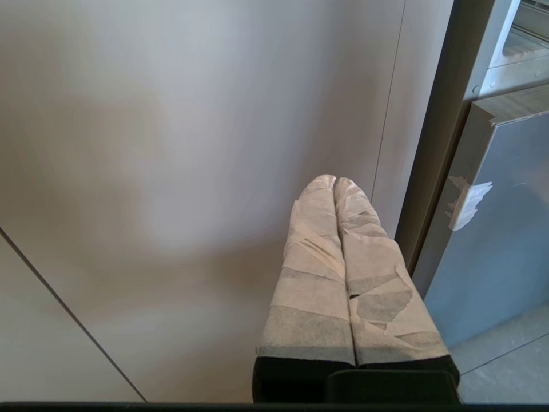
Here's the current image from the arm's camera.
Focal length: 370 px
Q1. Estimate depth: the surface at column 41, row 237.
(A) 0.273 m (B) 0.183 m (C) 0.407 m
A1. (C) 0.407 m

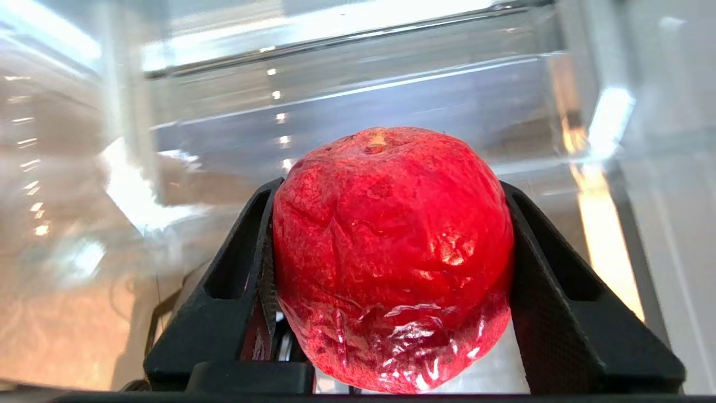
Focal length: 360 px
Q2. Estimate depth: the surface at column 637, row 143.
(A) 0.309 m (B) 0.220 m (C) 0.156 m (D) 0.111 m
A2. (A) 0.309 m

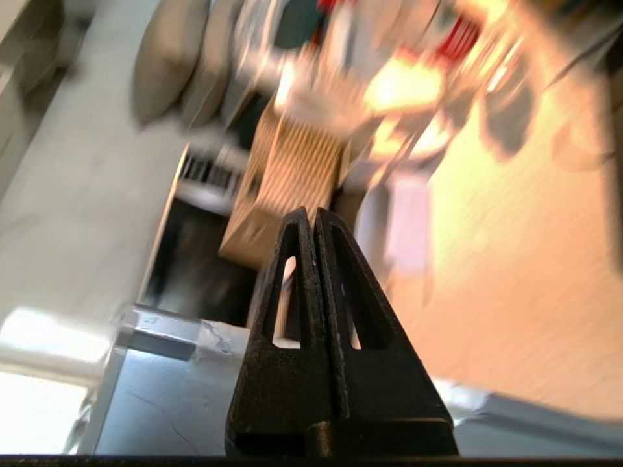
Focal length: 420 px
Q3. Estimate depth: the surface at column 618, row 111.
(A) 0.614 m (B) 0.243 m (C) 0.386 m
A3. (C) 0.386 m

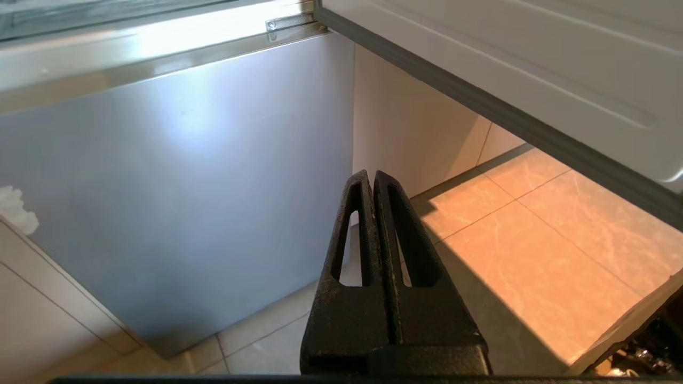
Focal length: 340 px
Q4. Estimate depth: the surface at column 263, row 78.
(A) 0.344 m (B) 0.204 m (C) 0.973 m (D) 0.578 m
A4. (D) 0.578 m

